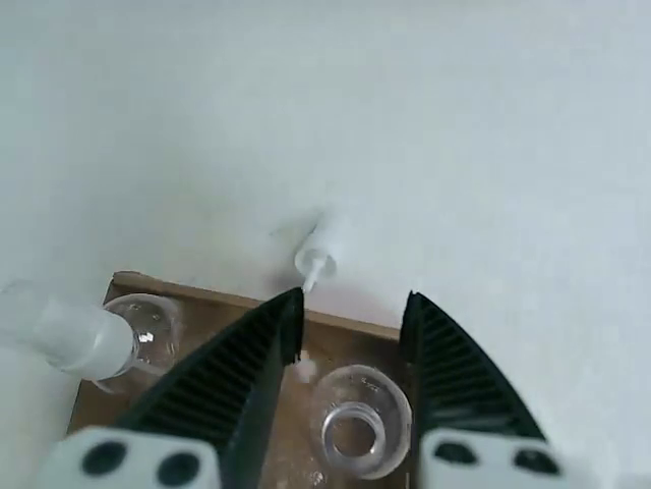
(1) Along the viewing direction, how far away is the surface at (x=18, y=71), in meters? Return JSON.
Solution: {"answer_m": 0.339}
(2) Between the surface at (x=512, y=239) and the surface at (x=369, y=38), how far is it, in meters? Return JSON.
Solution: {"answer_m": 0.162}
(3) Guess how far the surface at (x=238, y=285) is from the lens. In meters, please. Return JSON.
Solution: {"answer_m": 0.284}
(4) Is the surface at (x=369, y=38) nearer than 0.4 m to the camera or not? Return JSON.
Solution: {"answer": true}
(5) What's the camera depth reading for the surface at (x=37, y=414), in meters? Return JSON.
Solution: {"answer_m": 0.283}
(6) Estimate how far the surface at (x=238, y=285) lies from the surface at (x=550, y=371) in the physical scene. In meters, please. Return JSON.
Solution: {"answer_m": 0.187}
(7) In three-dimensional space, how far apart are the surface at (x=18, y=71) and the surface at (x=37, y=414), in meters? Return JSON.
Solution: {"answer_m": 0.241}
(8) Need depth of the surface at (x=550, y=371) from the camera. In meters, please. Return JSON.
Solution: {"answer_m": 0.260}
